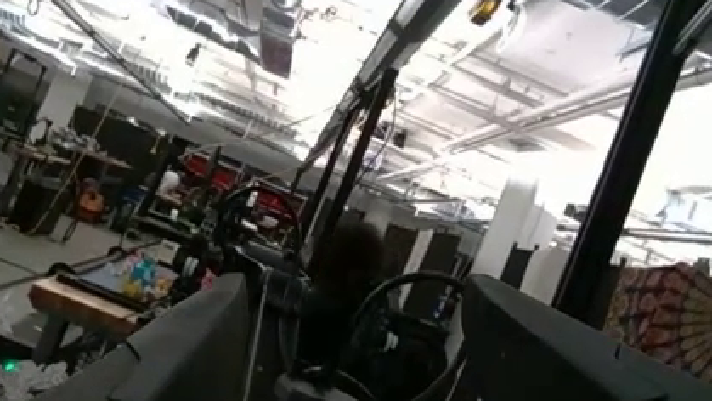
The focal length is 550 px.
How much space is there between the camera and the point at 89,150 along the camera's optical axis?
554.0cm

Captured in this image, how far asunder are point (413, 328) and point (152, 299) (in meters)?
0.94

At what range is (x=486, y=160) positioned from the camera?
5558 mm

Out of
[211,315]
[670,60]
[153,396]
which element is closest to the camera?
[153,396]

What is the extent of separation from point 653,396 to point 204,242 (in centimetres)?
168.0

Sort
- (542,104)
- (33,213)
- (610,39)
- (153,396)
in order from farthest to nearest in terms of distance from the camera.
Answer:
(33,213), (542,104), (610,39), (153,396)

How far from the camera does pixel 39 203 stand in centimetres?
547.5

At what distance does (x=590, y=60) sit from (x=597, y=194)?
11.853 feet

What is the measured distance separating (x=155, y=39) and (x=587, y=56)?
3949 mm

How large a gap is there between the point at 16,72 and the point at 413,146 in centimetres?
410.1

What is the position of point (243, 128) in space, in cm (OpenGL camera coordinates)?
(-118.1, 75.5, -569.3)

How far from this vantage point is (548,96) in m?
4.65

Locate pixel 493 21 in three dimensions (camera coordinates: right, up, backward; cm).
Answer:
(89.2, 117.4, -369.2)

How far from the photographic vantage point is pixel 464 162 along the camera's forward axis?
5625 mm

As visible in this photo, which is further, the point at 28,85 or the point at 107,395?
the point at 28,85

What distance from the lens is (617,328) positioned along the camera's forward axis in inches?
120.63

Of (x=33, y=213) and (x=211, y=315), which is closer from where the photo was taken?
(x=211, y=315)

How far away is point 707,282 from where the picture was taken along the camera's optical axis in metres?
2.60

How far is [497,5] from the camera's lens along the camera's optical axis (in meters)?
3.38

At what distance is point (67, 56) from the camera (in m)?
5.47

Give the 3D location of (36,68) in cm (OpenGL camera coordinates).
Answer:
(-326.2, 134.7, -535.3)

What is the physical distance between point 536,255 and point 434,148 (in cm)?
191.2

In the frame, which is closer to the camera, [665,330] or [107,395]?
[107,395]
